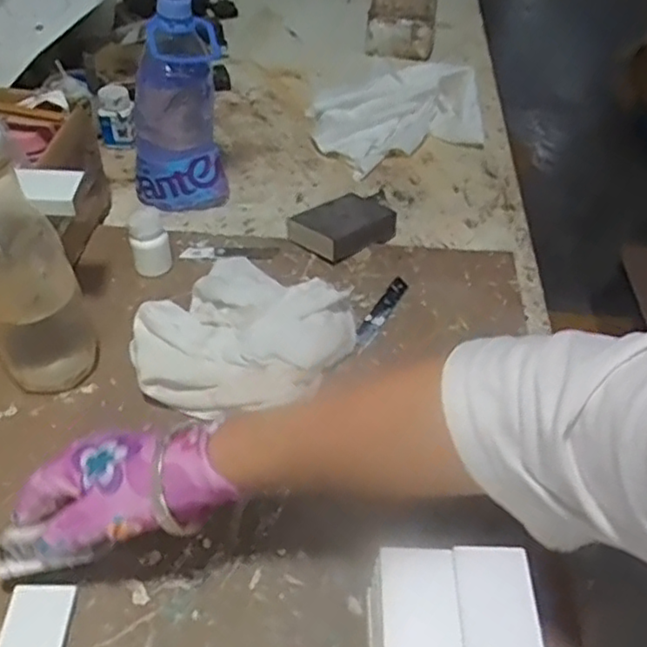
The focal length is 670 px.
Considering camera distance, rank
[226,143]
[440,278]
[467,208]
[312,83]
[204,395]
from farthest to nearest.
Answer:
[312,83], [226,143], [467,208], [440,278], [204,395]

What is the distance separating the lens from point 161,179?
75.5cm

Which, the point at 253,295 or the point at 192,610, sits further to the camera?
the point at 253,295

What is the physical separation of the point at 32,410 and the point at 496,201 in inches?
22.09

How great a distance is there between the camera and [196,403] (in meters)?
0.552

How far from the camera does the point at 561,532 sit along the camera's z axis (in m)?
0.337

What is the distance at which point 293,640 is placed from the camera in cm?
43.4

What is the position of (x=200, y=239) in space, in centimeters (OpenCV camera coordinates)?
(-13.3, -9.1, 72.2)

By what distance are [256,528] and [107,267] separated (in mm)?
329

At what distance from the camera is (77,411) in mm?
559

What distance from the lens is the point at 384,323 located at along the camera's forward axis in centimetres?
64.2

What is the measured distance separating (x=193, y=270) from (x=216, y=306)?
9.3cm

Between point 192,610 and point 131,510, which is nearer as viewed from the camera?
point 131,510

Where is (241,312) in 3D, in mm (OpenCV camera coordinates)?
(-73, -10, 592)

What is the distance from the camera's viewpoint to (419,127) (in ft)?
2.932

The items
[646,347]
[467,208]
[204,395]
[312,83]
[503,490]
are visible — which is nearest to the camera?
[646,347]

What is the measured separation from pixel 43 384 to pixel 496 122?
2.308 ft

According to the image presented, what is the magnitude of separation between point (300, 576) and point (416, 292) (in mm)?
309

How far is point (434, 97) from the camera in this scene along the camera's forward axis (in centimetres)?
88.6

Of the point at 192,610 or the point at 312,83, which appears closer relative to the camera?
the point at 192,610

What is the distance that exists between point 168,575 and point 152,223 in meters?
0.343

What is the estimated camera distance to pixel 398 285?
67.5cm

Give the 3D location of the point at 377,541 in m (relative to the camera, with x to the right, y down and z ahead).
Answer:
(0.038, 0.154, 0.470)
